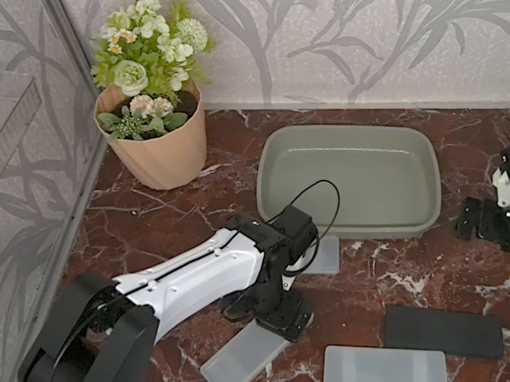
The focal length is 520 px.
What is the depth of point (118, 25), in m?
0.897
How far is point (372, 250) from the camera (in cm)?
99.7
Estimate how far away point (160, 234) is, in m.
1.020
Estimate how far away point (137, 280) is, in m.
0.503
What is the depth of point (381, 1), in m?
1.066
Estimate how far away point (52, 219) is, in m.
1.065
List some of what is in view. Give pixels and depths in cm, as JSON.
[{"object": "artificial green white flowers", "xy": [146, 55], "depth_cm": 91.9}]
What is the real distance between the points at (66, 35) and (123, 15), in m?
0.255
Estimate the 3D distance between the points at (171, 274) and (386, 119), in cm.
77.5
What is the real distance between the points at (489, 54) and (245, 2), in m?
0.548
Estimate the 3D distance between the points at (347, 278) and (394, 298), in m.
0.091
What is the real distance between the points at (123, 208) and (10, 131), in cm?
36.9
